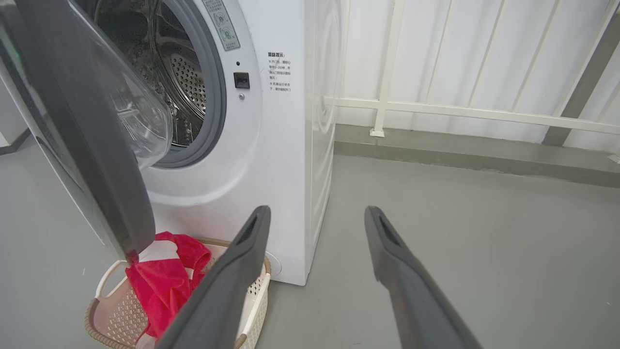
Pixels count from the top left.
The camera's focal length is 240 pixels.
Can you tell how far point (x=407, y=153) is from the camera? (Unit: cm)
approximately 116.8 centimeters
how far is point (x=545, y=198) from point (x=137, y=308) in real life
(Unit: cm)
approximately 143.6 centimeters
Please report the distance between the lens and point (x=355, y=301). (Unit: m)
approximately 0.576 meters
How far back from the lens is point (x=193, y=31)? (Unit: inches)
approximately 12.9 inches
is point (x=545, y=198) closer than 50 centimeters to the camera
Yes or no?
no
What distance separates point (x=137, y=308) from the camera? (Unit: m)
approximately 0.485 meters
